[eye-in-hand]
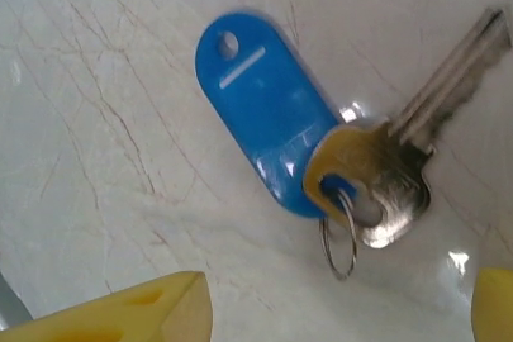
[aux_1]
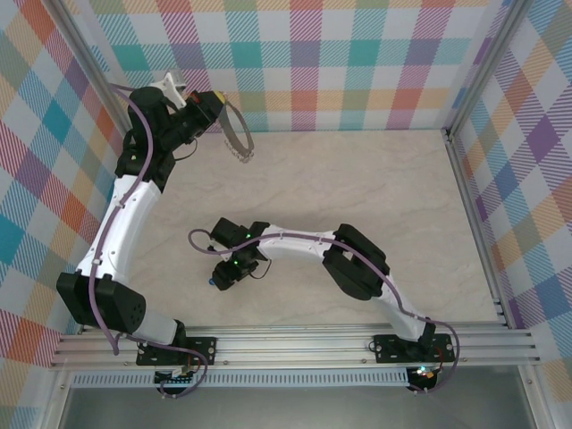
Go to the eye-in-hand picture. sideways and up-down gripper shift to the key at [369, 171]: Right: 0.6 centimeters, then up: 1.7 centimeters
